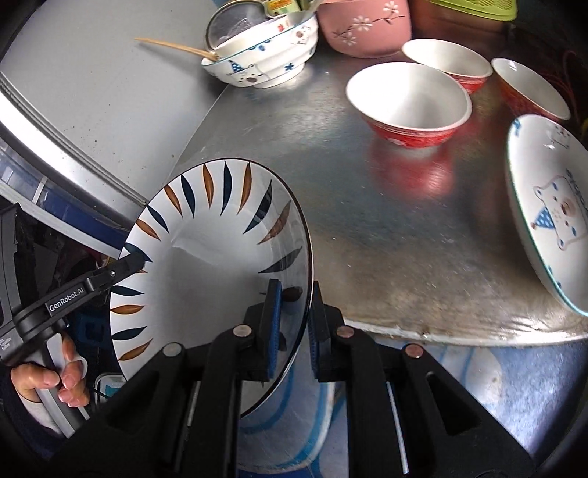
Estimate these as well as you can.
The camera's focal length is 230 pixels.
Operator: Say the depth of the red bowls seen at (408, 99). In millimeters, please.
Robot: 174 millimetres.
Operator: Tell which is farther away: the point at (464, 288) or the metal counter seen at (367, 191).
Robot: The metal counter seen at (367, 191).
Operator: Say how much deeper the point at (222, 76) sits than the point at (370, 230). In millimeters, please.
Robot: 98 millimetres.
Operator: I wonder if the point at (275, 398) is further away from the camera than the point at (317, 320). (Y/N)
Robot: Y.
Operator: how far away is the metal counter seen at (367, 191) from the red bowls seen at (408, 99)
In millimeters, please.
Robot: 112 millimetres.
